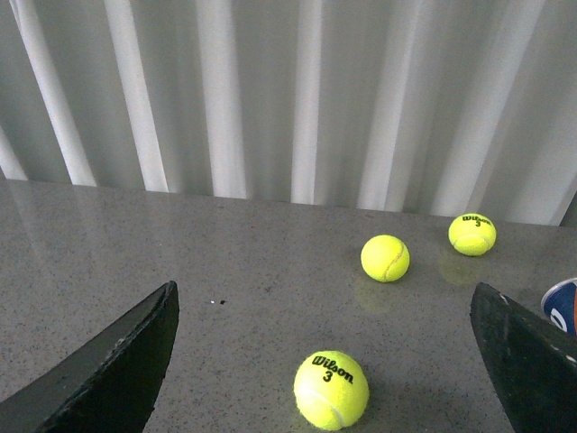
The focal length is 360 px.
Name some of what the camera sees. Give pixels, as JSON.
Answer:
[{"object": "tennis can", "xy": [561, 302]}]

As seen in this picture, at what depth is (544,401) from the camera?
0.245 ft

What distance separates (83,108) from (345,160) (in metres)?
0.494

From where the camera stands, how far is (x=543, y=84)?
555mm

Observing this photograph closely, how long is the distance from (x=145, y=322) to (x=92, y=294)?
456 millimetres

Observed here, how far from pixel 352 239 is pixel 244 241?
181 millimetres

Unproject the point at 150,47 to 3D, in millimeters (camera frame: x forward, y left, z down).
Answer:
(577, 223, -282)

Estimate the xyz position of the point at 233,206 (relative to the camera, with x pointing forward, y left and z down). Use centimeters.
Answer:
(69.3, 10.4, -3.0)

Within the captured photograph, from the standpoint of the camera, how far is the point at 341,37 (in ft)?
1.773

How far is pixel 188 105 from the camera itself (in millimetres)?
642

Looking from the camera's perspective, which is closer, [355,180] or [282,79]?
[282,79]

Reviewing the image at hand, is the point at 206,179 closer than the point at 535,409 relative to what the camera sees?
No

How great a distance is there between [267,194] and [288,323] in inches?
12.98

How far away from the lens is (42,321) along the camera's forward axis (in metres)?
0.428

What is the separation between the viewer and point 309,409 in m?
0.312

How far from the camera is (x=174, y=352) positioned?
1.309 feet

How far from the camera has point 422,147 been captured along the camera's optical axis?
2.049ft

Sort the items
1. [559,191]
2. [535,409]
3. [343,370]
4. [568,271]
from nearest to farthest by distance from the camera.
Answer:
[535,409] < [343,370] < [568,271] < [559,191]
